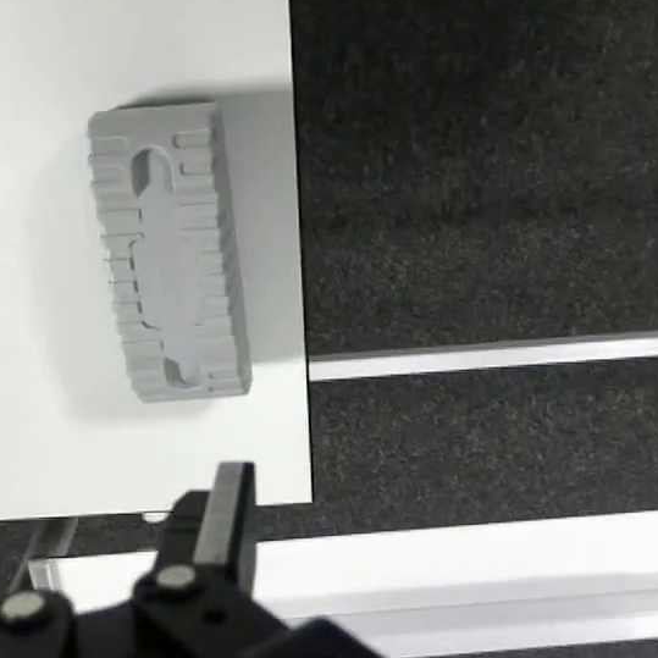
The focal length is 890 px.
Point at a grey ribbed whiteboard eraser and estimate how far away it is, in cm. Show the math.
Location: (161, 172)
Opposite edges: (151, 107), (188, 398)
Span in the image = √((188 − 151)² + (398 − 107)²) = 293 px
Physical span ≈ 13.3 cm
Distance from the camera = focal length × physical span / span in the image = 890 × 13.3 / 293 = 40.4 cm
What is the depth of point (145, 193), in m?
0.378
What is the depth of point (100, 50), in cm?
39.6
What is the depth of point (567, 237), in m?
1.325
